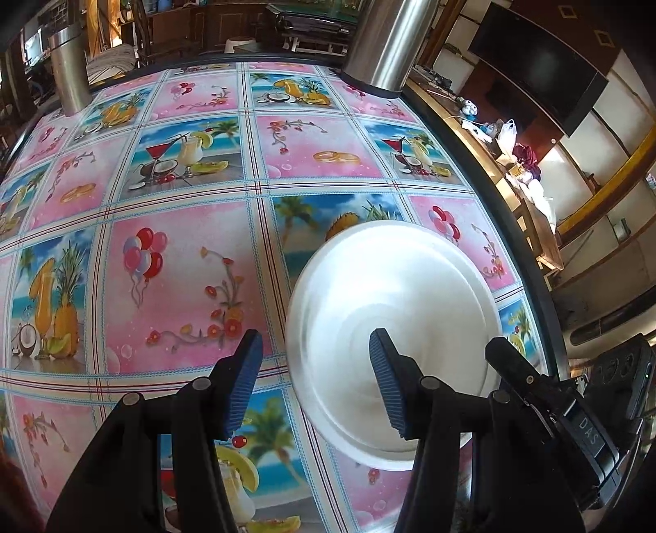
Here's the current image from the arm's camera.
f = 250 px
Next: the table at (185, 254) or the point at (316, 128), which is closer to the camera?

table at (185, 254)

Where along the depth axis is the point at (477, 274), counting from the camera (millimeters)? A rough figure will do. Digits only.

155

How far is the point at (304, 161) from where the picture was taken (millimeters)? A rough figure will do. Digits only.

239

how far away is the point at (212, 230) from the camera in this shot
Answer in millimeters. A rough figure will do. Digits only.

183

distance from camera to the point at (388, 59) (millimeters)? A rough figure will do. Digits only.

311

